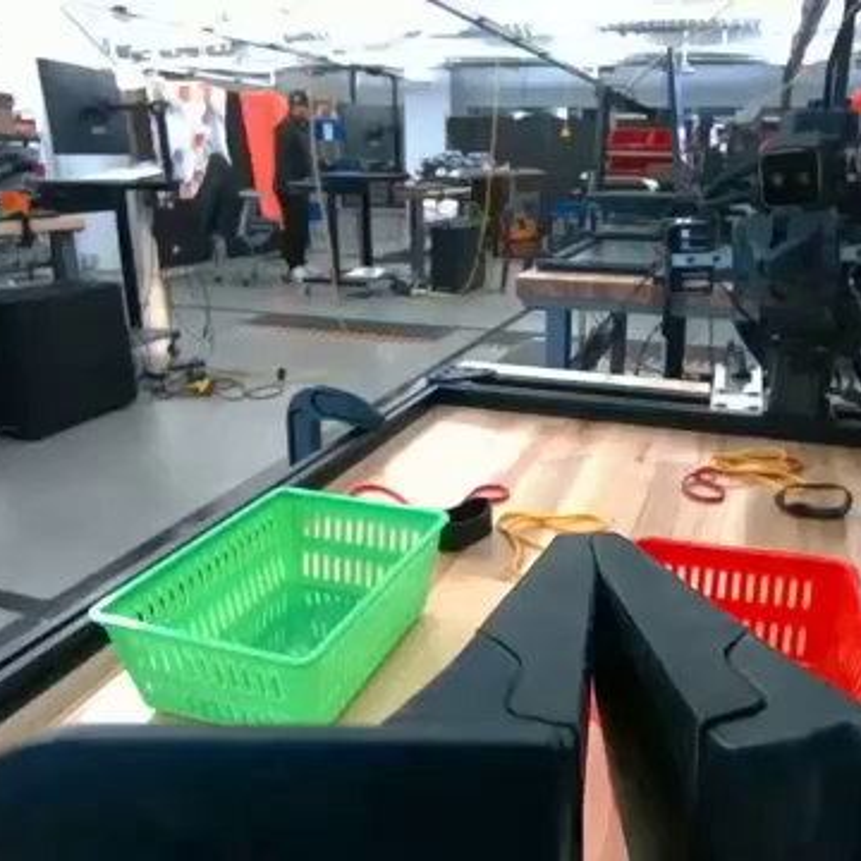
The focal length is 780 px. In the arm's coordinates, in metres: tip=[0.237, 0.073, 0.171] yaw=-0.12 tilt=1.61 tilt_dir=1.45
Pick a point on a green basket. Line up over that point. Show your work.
Green basket: pixel (257, 625)
Going straight down, the gripper lands: below the image
Gap right in the image ≈ -0.158 m
Gap up in the image ≈ 0.275 m
Image right, in the arm's axes = (cos(yaw), sin(yaw)) = (cos(-0.12), sin(-0.12)) = (0.993, -0.120)
Image up, in the arm's axes = (-sin(yaw), cos(yaw)) = (0.120, 0.993)
Move = gap right × image right + gap up × image up = -0.158 × (0.993, -0.120) + 0.275 × (0.120, 0.993) = (-0.124, 0.292) m
Target = tip + move = (0.237, 0.073) + (-0.124, 0.292) = (0.113, 0.365) m
Length of the move = √((-0.124)² + 0.292²) = 0.317 m
Lined up to begin with (within 0.02 m)? 0.317 ≥ 0.02, so no
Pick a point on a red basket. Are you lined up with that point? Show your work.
Red basket: pixel (792, 594)
Going straight down, the gripper lands: below the image
Gap right in the image ≈ 0.126 m
Gap up in the image ≈ 0.255 m
Image right, in the arm's axes = (cos(yaw), sin(yaw)) = (cos(-0.12), sin(-0.12)) = (0.993, -0.120)
Image up, in the arm's axes = (-sin(yaw), cos(yaw)) = (0.120, 0.993)
Move = gap right × image right + gap up × image up = 0.126 × (0.993, -0.120) + 0.255 × (0.120, 0.993) = (0.156, 0.238) m
Target = tip + move = (0.237, 0.073) + (0.156, 0.238) = (0.393, 0.311) m
Length of the move = √(0.156² + 0.238²) = 0.285 m
Lined up (within 0.02 m)? 0.285 ≥ 0.02, so no
